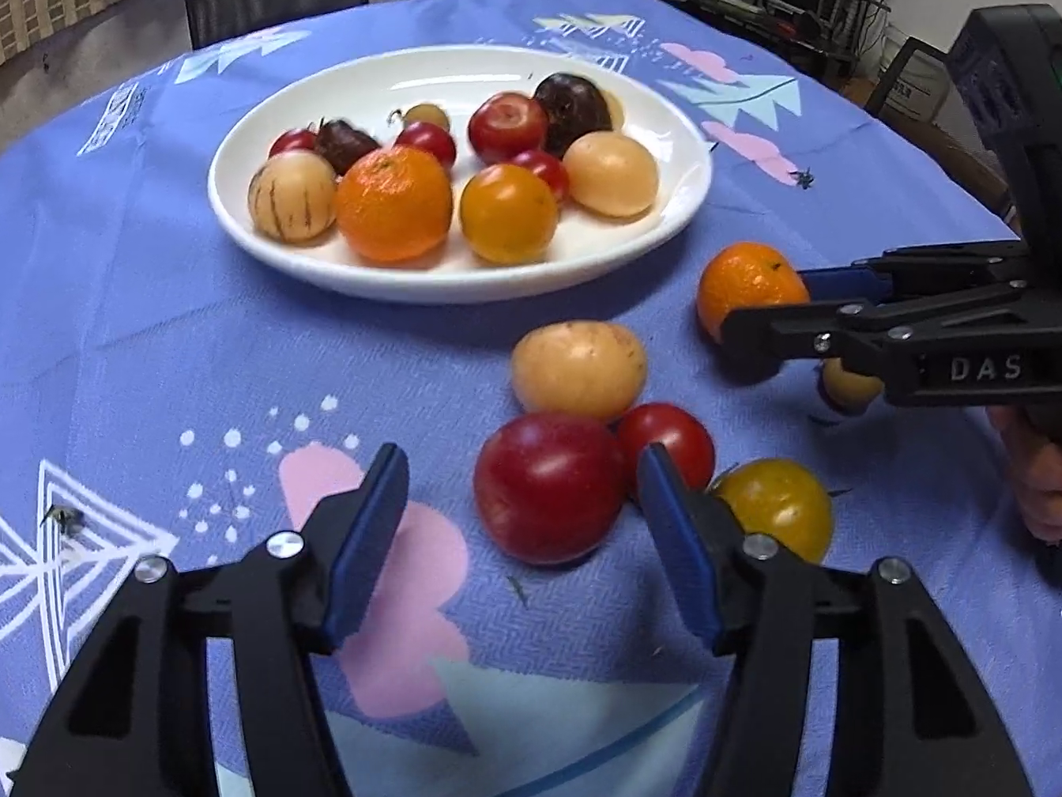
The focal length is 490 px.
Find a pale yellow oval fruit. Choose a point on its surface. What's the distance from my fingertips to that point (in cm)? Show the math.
Where the fingertips would meet: at (520, 453), depth ≈ 13.1 cm
Pale yellow oval fruit: at (589, 368), depth ≈ 13.4 cm
Ahead = object depth - fingertip depth = 13.4 - 13.1 = 0.3 cm
Right of the fingertips ≈ 1.9 cm
Down from the fingertips ≈ -2.3 cm
Distance = sqrt(ahead^2 + right^2 + down^2) = sqrt(0.3^2 + 1.9^2 + (-2.3)^2) = 3.0 cm
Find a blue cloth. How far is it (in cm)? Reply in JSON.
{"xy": [107, 304], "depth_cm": 17.2}
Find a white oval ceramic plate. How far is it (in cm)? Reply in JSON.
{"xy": [457, 79], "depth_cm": 30.7}
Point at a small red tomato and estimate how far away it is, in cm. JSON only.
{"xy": [427, 136], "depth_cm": 21.4}
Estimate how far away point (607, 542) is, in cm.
13.0
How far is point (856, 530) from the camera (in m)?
0.129
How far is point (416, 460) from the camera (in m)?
0.145
